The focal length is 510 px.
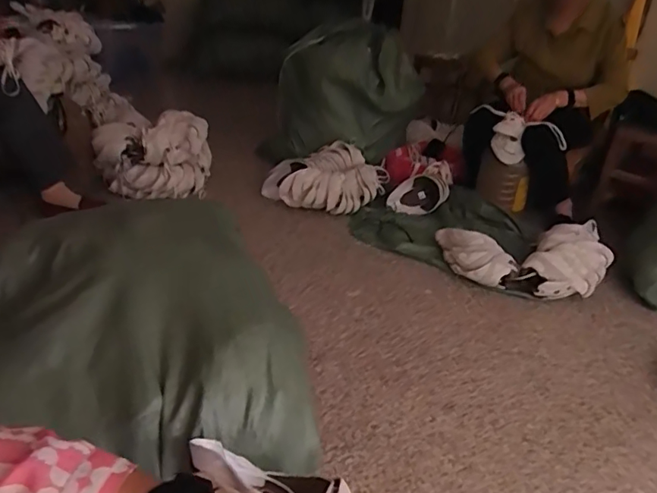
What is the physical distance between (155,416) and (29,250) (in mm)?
416

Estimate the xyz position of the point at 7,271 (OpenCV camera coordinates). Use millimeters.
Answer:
(-587, 45, 937)

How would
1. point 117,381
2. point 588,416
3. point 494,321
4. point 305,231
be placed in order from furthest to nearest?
1. point 305,231
2. point 494,321
3. point 588,416
4. point 117,381

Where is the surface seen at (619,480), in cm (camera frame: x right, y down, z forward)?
(56.1, 45.2, 99.0)

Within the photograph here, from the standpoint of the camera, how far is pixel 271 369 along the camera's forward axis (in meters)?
0.831

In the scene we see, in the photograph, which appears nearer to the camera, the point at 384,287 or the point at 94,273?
the point at 94,273

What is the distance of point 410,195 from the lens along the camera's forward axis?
1.846 m

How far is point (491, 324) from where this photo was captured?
1371mm

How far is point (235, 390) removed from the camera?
0.775m

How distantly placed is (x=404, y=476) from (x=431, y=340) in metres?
0.396

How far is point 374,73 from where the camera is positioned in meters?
1.935

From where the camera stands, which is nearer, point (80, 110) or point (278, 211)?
point (80, 110)

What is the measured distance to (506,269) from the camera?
1.452m

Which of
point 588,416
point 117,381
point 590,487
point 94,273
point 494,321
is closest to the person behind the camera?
point 117,381

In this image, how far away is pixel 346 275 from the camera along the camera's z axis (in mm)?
1460

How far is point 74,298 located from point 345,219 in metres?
1.019

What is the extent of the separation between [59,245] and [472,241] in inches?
42.32

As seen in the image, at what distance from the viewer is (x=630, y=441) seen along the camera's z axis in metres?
1.067

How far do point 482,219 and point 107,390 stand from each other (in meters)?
1.374

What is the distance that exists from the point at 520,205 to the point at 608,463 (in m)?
0.998

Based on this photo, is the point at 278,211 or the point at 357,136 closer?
the point at 278,211

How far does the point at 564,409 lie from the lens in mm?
1122

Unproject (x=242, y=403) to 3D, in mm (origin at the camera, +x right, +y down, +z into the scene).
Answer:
(-131, 239, 778)
